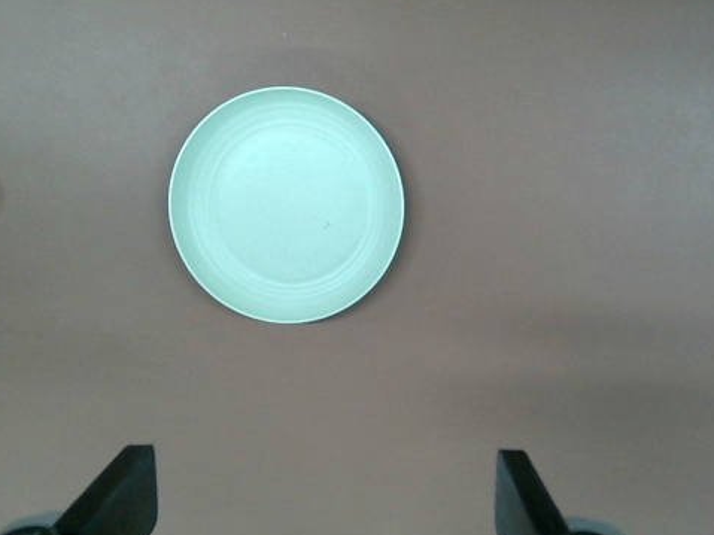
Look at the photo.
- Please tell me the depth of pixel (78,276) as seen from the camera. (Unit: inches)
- Approx. 23.7 inches
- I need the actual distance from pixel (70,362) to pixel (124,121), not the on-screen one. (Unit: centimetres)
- Approx. 26.0 centimetres
